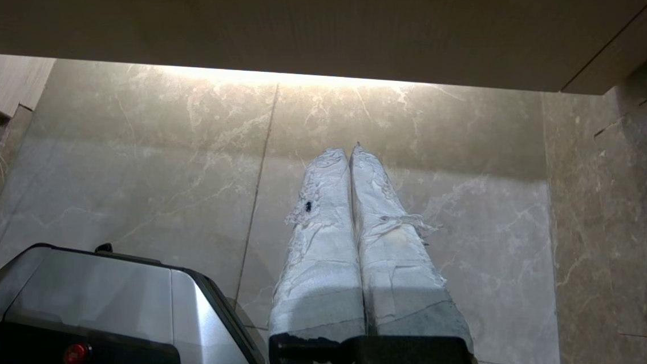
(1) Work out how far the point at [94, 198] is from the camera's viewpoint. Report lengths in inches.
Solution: 29.2 inches
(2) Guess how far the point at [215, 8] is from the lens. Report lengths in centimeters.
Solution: 47.4 centimeters
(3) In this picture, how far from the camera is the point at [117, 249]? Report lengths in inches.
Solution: 27.6 inches
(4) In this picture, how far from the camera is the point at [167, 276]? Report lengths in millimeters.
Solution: 452 millimeters
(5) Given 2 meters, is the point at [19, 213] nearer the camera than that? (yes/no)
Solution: yes
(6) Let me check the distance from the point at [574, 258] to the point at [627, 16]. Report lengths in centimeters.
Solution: 36.2 centimeters
